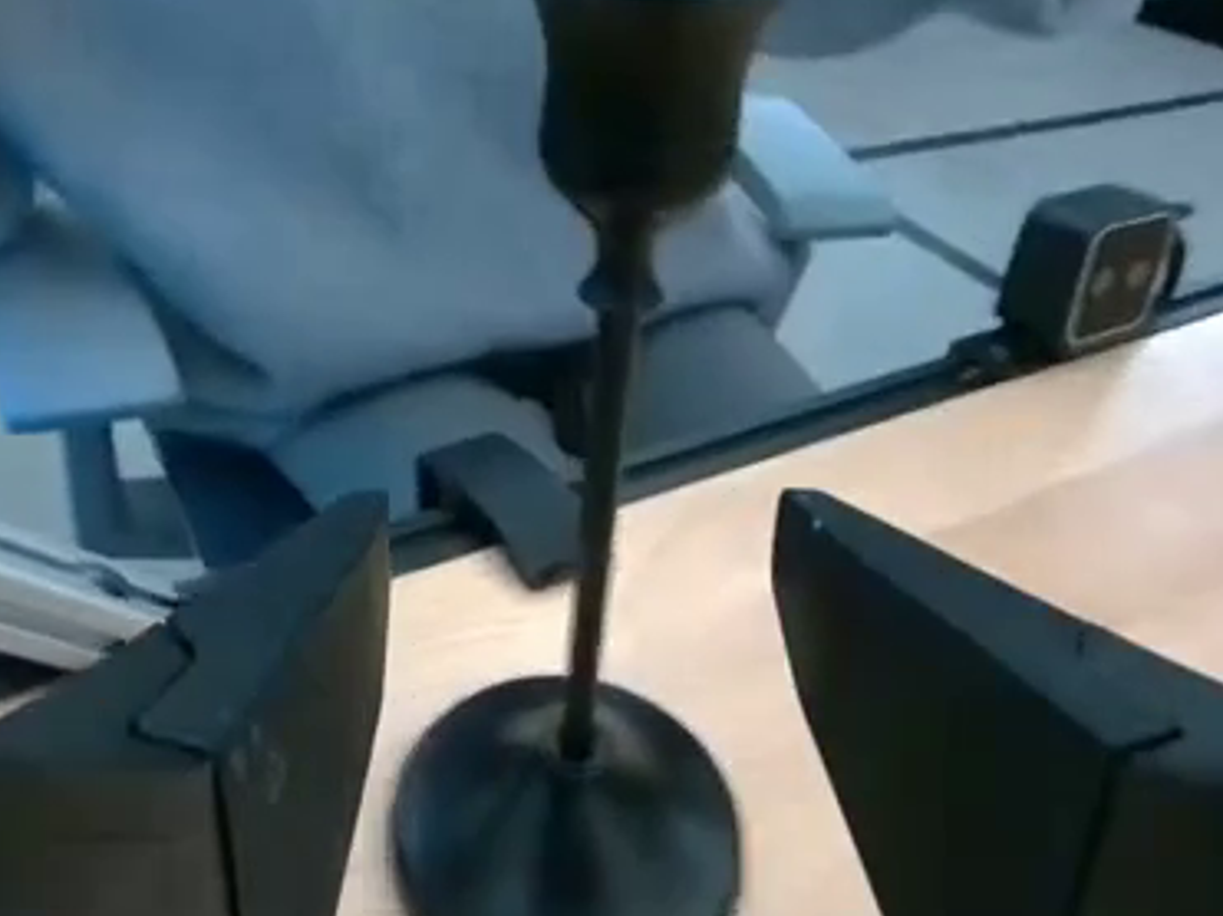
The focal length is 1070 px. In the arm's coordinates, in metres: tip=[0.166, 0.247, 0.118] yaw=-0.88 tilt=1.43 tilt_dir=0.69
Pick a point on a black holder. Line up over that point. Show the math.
Black holder: at (568, 818)
Where the gripper would land: below the image
Offset right in the image ≈ 0.011 m
Offset up in the image ≈ 0.048 m
Image right, in the arm's axes = (cos(yaw), sin(yaw)) = (cos(-0.88), sin(-0.88)) = (0.637, -0.771)
Image up, in the arm's axes = (-sin(yaw), cos(yaw)) = (0.771, 0.637)
Move = offset right * image right + offset up * image up = 0.011 * (0.637, -0.771) + 0.048 * (0.771, 0.637) = (0.044, 0.022) m
New position = tip + move = (0.166, 0.247) + (0.044, 0.022) = (0.210, 0.269) m
Length of the move = sqrt(0.044^2 + 0.022^2) = 0.049 m
Lined up before moving (within 0.02 m)? 0.049 >= 0.02, so no
